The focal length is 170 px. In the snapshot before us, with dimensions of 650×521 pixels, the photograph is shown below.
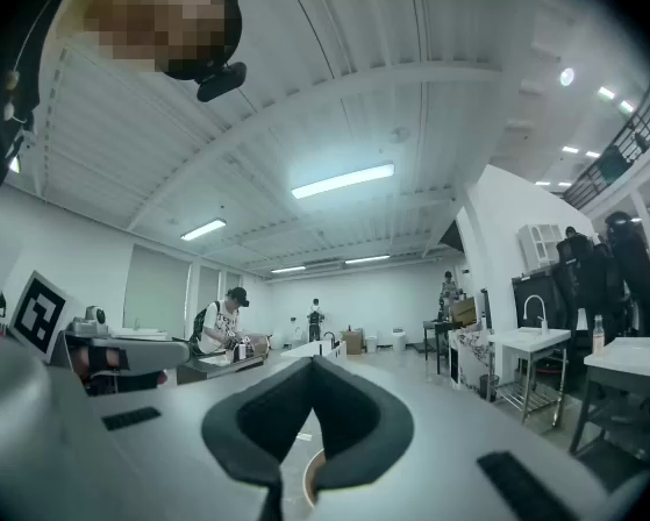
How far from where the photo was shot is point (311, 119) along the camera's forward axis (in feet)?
4.543

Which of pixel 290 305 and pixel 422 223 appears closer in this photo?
pixel 422 223

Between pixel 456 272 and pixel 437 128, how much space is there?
4335 mm

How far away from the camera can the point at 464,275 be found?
4.319 metres

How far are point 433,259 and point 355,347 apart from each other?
10.718ft

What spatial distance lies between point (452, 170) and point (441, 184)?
12.34 inches

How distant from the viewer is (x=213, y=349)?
1.424m

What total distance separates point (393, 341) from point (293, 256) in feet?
11.917

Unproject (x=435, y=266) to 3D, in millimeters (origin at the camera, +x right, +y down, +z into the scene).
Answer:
(3225, 153, 4696)

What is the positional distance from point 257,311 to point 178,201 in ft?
13.637

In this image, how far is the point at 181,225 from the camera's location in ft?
8.740

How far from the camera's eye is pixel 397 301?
4.781 meters

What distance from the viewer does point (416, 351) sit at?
3.801 meters

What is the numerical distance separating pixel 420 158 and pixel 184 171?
2.693 m

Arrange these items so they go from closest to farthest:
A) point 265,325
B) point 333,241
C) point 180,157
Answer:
point 180,157 < point 333,241 < point 265,325

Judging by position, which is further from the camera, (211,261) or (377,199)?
(211,261)

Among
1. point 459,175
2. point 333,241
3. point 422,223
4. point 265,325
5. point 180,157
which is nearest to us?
point 180,157

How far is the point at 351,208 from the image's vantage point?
276.3cm

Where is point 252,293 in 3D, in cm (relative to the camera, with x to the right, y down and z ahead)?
(-236.7, 108.0, 539.2)

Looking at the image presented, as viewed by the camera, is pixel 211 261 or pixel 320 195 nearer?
pixel 320 195

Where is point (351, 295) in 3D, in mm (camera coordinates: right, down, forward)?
(812, 1061, 5172)

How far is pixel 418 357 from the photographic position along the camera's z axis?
129.73 inches

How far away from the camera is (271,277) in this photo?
225.62 inches
